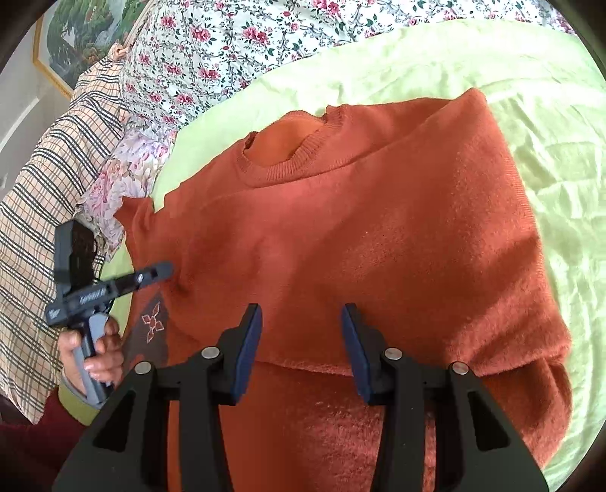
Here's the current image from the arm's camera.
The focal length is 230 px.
Measured in 3D, the distance from point [491, 217] to point [399, 148] is nine centimetres.
From the look of it, point [130, 102] is forty-five centimetres from the camera.
Taking depth into account, point [179, 101] and point [396, 293] are sixty-four centimetres apart.
Comparing point [399, 148] and point [179, 101], the smaller distance from the camera belongs to point [399, 148].
The depth of point [144, 209] is forty-four centimetres.
